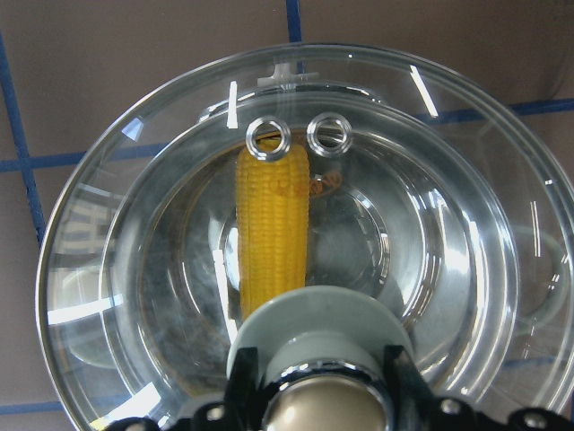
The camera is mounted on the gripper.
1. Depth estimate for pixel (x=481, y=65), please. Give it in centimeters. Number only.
33.3
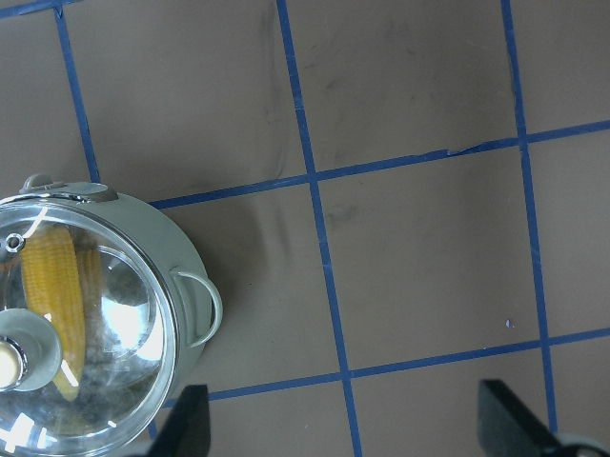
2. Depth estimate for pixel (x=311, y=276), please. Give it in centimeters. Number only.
50.7
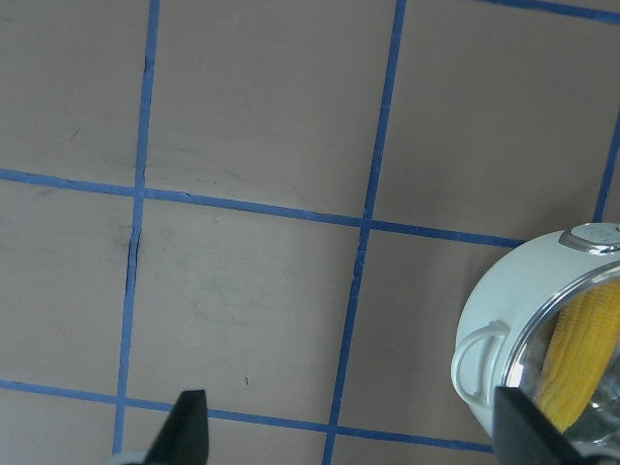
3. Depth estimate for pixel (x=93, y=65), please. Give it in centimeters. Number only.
47.0
